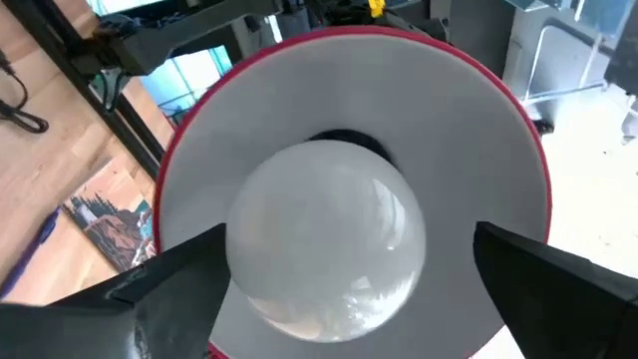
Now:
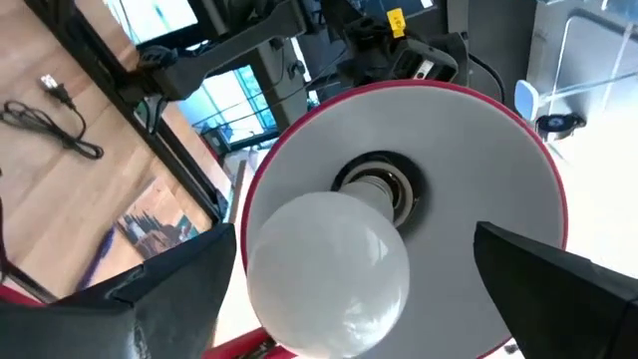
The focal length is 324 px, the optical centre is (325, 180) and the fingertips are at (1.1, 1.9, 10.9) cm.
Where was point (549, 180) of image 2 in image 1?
[536, 171]
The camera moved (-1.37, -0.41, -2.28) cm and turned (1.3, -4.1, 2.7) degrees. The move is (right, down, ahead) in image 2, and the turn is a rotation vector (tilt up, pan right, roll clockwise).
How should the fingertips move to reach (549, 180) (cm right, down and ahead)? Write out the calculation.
Match in image 1: (536, 171)
Lens distortion: small, but there's too little parallax to triangulate reliably
Depth ≈ 12.2 cm
Right of the camera ≈ 8.6 cm
Down from the camera ≈ 0.0 cm
From the fingertips = (right, down, depth) - fingertips = (8.6, 0.0, 12.2) - (1.1, 1.9, 10.9) = (7.5, -1.9, 1.3) cm
Would closing now pinch that exact spot? no
